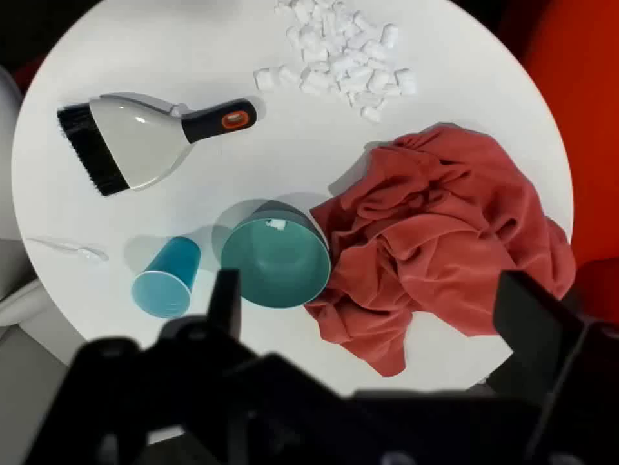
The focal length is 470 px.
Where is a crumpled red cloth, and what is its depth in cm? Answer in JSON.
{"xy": [434, 225], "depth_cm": 62.9}
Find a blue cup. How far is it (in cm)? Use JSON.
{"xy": [170, 274], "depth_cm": 69.9}
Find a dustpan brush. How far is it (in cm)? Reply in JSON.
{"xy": [145, 139], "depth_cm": 67.3}
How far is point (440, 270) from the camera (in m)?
0.656
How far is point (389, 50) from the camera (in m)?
0.597
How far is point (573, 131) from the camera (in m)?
0.880
